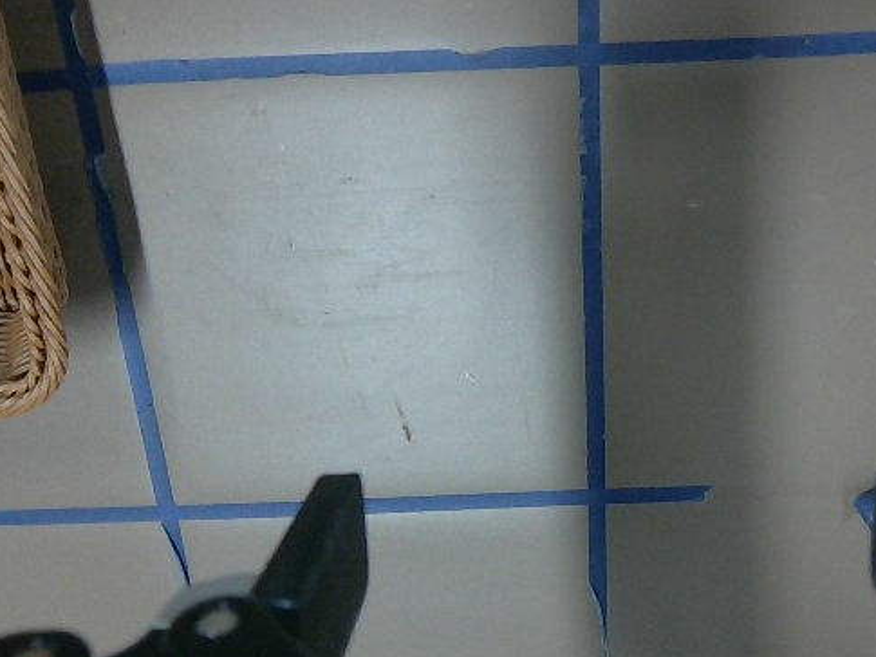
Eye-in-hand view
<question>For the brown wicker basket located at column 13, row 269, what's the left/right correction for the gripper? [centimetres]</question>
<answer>From here, 25.4 cm to the left.</answer>
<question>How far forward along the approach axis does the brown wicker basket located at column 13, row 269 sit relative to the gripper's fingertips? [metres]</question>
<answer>Around 0.208 m forward.</answer>
